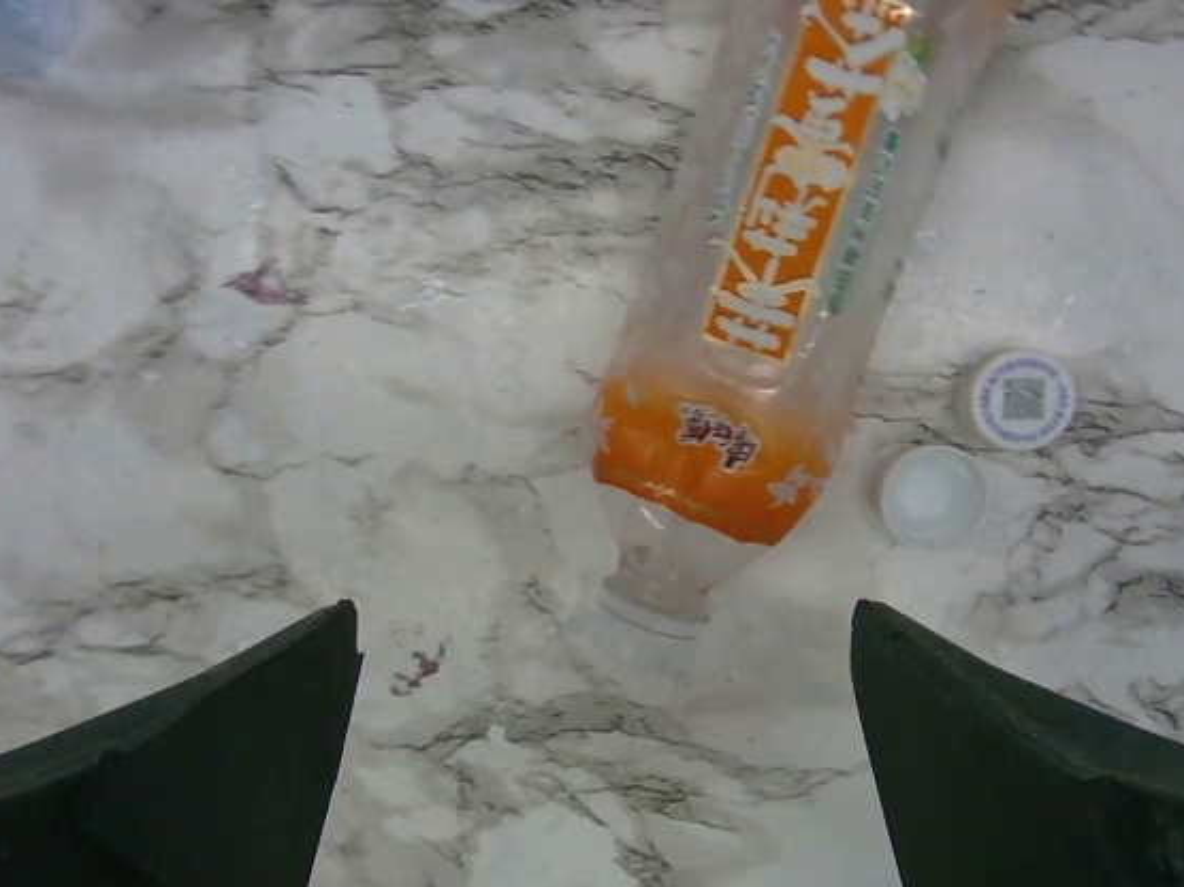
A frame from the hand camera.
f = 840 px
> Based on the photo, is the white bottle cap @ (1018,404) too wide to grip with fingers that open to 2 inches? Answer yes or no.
no
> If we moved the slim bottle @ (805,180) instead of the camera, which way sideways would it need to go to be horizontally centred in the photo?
left
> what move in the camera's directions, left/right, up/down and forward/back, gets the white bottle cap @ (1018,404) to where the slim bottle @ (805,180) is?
left by 2.8 inches / up by 1.7 inches / back by 1.9 inches
